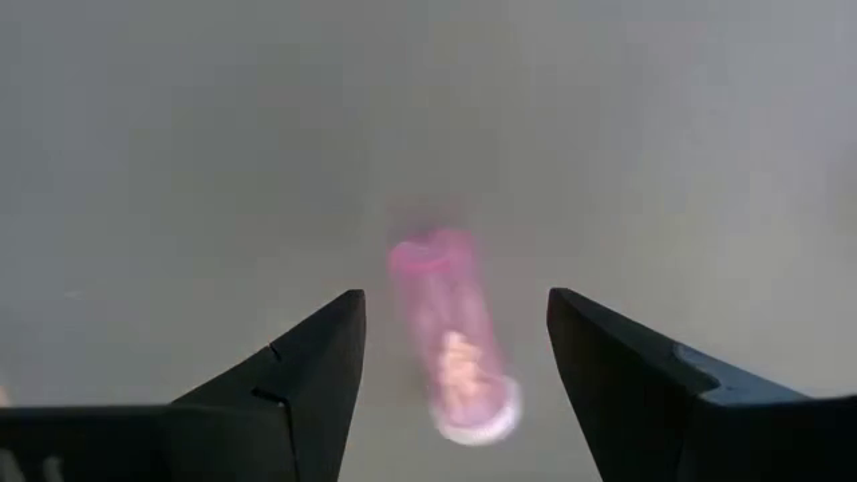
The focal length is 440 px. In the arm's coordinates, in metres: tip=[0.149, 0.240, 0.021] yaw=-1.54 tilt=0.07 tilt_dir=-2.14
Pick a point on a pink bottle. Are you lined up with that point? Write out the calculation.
Pink bottle: pixel (453, 334)
Going straight down, the gripper lands at: (457, 275)
Offset right in the picture ≈ -0.002 m
Offset up in the picture ≈ -0.017 m
Picture right, in the arm's axes = (cos(yaw), sin(yaw)) = (cos(-1.54), sin(-1.54)) = (0.031, -1.000)
Picture up, in the arm's axes = (-sin(yaw), cos(yaw)) = (1.000, 0.031)
Move = offset right × picture right + offset up × picture up = -0.002 × (0.031, -1.000) + (-0.017) × (1.000, 0.031) = (-0.017, 0.001) m
Goal = tip + move = (0.149, 0.240) + (-0.017, 0.001) = (0.132, 0.241) m
Length of the move = √((-0.017)² + 0.001²) = 0.017 m
Lined up (within 0.02 m)? 0.017 < 0.02, so yes
